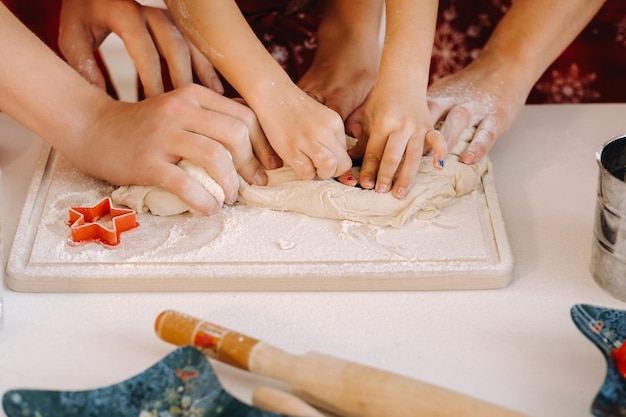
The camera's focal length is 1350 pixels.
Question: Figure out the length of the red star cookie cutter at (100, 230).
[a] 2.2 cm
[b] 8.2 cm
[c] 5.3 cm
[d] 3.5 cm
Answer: c

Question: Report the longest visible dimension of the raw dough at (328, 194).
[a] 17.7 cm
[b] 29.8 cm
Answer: b

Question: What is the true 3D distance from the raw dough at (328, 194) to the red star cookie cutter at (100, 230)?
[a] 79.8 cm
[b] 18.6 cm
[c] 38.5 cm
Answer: b

